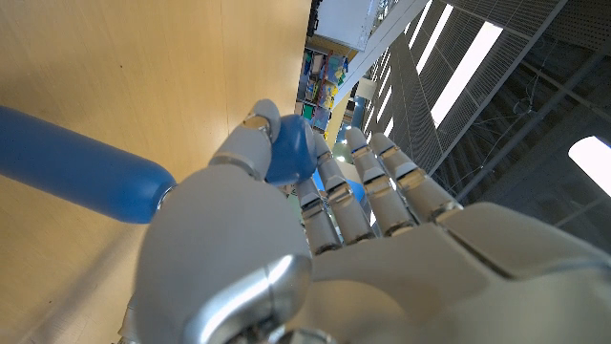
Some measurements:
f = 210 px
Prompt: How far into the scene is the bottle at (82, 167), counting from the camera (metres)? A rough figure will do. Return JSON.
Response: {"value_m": 0.20}

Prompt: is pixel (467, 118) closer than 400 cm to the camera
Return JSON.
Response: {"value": true}

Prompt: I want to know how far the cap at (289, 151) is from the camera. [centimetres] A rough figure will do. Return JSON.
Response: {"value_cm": 12}

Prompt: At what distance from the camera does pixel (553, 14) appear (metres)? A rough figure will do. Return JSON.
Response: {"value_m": 1.82}

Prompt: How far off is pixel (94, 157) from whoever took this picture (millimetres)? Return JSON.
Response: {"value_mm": 209}

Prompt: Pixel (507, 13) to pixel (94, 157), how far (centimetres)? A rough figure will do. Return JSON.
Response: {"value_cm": 363}

